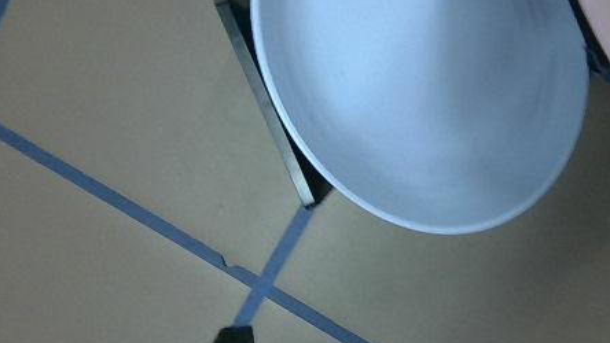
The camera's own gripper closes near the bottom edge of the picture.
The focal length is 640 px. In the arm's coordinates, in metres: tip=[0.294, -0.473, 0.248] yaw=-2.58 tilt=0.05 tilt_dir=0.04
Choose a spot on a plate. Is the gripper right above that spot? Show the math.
Plate: pixel (422, 51)
Spot straight below the gripper: (439, 192)
Error right in the picture ~ -0.007 m
Error up in the picture ~ 0.073 m
Picture right, in the arm's axes = (cos(yaw), sin(yaw)) = (cos(-2.58), sin(-2.58)) = (-0.846, -0.533)
Picture up, in the arm's axes = (-sin(yaw), cos(yaw)) = (0.533, -0.846)
Move = error right * picture right + error up * picture up = -0.007 * (-0.846, -0.533) + 0.073 * (0.533, -0.846) = (0.045, -0.058) m
Goal = tip + move = (0.294, -0.473) + (0.045, -0.058) = (0.339, -0.531) m
Distance to move = sqrt(0.045**2 + (-0.058)**2) = 0.073 m
Lined up (within 0.02 m)? 0.073 >= 0.02, so no
